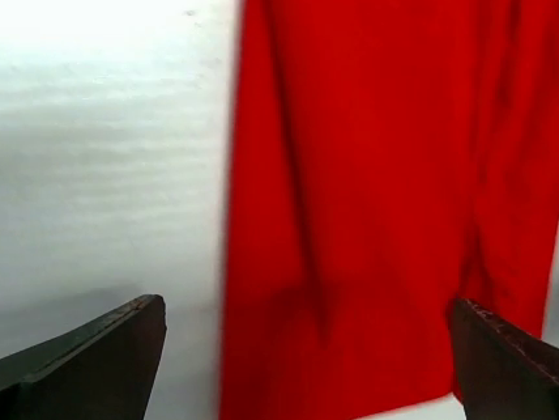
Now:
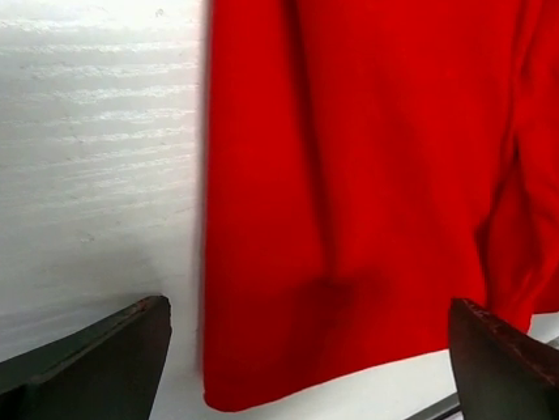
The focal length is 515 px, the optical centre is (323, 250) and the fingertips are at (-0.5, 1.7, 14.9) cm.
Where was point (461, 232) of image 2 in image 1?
[434, 302]
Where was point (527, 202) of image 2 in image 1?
[488, 280]
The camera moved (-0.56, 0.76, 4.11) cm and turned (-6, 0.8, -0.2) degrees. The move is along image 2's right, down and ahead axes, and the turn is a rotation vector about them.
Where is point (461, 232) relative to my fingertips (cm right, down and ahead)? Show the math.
Match in image 1: (434, 302)
Lens distortion: small
Corrected for the turn = (434, 302) rotated by (6, -0.8, 0.2) degrees = (426, 248)
Disparity in x = 426 − 461 = -35 px
Pixels from centre = 426 − 323 = 103 px
Depth = (focal length × move right − pixels from centre × move ahead) / disparity = (515 × (-0.56) − 103 × 4.11) / (-35) = (-288.4 − 423.33) / (-35) = -711.73 / (-35) = 20.3 cm
Right of the camera = (x − centre x) × depth / focal length = (461 − 323) × 20.3 / 515 = 5.4 cm
Down from the camera = (y − centre y) × depth / focal length = (232 − 250) × 20.3 / 515 = -0.7 cm
Offset = (right, down, depth) − fingertips = (5.4, -0.7, 20.3) − (-0.5, 1.7, 14.9) = (5.9, -2.4, 5.4) cm
If I closed now, would that point be between the fingertips? no
